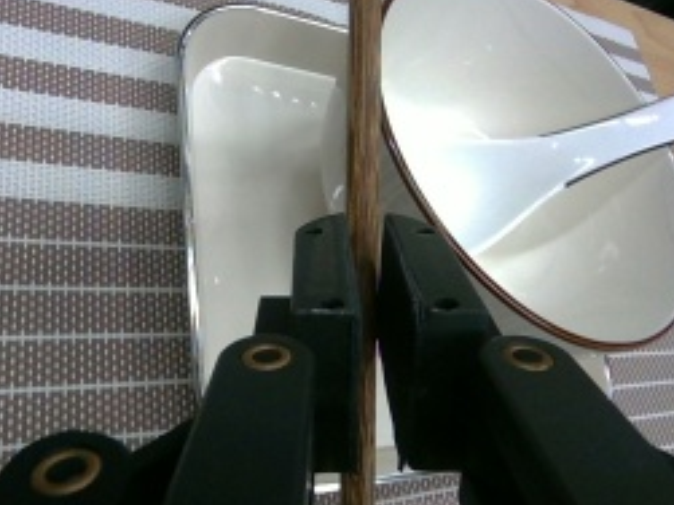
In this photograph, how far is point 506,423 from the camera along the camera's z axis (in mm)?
66

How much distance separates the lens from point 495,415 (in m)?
0.068

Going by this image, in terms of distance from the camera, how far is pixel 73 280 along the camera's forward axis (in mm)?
147

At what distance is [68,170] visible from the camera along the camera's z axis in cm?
15.7

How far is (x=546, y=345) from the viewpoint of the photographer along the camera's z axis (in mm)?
76

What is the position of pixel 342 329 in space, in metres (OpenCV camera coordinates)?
(0.001, 0.010, 0.078)

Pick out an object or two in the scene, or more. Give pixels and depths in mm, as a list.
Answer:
- white square plate (256,154): 188 mm
- white bowl (492,87): 201 mm

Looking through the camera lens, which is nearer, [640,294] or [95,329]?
[95,329]

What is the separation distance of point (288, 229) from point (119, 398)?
7.1cm

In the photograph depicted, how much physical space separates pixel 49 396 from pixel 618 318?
0.148m

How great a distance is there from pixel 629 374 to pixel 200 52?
0.682 feet

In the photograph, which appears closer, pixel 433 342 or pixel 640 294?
pixel 433 342

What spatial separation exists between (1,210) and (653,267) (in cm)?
18.2

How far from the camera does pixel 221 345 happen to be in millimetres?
159

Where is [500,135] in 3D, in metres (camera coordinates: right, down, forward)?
(0.057, -0.041, 0.206)

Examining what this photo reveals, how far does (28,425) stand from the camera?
131 millimetres

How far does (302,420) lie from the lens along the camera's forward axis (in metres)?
0.061

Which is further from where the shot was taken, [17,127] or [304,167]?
[304,167]
